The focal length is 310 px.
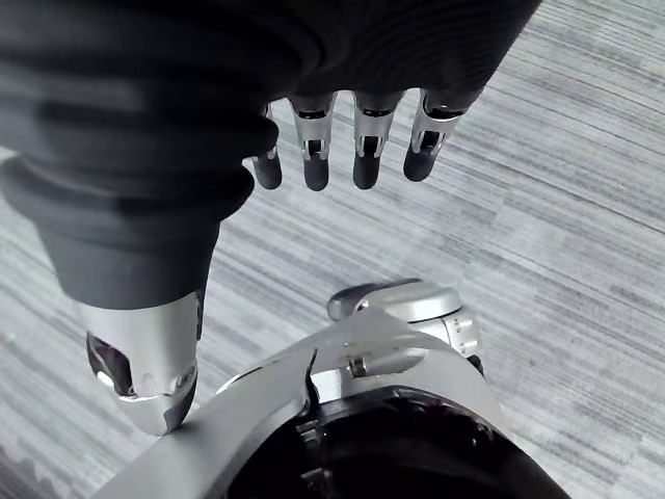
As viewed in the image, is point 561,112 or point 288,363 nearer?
point 288,363

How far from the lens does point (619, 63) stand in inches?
21.24

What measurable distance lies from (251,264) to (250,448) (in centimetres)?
55.1

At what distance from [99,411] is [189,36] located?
0.888m

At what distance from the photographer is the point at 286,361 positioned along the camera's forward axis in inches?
6.92

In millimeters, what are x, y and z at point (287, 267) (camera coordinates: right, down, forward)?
(-74, 12, 630)

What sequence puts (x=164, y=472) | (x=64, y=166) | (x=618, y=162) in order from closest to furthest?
(x=64, y=166) → (x=164, y=472) → (x=618, y=162)

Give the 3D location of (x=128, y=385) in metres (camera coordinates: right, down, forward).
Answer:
(-0.049, 0.031, 0.079)

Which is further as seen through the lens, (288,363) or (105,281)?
(288,363)

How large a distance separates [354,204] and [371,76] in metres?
0.527

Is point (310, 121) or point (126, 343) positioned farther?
point (310, 121)

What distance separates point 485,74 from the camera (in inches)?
3.82

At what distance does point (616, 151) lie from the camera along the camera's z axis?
21.03 inches

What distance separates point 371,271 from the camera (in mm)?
598

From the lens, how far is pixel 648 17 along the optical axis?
53.2cm

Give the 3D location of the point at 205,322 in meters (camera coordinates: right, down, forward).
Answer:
(-0.249, 0.128, 0.658)

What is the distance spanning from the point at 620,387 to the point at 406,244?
42.3 centimetres

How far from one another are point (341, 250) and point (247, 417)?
19.53 inches

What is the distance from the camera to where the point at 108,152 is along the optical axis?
4.6cm

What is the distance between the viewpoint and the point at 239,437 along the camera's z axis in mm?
114

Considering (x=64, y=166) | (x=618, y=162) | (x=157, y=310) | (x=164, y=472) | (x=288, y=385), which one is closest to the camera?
(x=64, y=166)

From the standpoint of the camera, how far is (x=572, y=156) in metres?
0.546

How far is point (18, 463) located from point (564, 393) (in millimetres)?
1205
